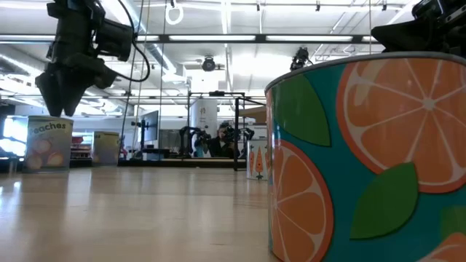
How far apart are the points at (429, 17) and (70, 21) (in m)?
0.612
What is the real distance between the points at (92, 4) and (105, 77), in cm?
13.9
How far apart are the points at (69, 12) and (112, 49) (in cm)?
9.2
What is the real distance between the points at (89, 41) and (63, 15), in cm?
5.8
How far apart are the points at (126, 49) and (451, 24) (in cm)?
56.8
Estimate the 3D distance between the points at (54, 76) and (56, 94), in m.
0.037
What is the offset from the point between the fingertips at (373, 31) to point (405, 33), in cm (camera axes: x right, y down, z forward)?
4.2, 0.8, -1.4
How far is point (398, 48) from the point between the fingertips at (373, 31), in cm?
5.2
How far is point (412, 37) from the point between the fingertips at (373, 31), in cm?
5.5
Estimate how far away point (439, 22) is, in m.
0.351
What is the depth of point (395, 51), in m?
0.393
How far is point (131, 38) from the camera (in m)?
0.509
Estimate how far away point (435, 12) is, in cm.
38.6
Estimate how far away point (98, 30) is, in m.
0.485
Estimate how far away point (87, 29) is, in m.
0.471
